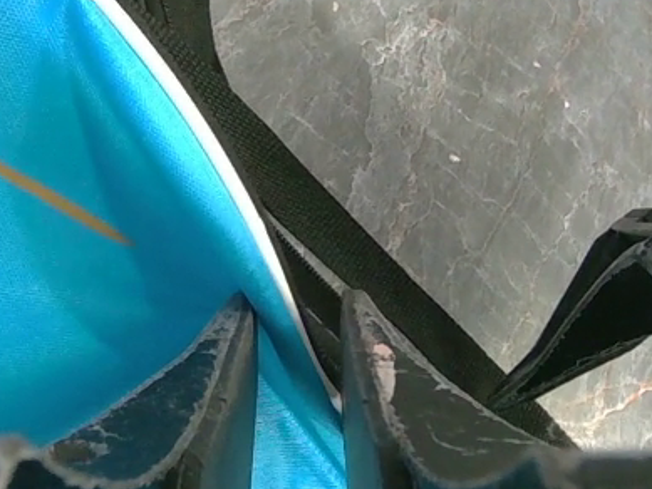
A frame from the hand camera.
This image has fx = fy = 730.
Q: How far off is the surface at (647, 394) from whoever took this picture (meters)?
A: ~0.339 m
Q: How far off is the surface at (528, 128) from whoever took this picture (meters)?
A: ~0.314 m
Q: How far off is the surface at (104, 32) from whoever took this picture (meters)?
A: ~0.139 m
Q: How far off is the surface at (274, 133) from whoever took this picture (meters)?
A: ~0.226 m
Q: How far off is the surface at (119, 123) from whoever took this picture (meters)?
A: ~0.145 m
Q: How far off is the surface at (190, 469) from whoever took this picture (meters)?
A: ~0.071 m
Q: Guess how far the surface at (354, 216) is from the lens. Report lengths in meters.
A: ~0.256 m
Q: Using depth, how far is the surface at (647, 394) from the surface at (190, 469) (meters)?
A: ~0.316 m
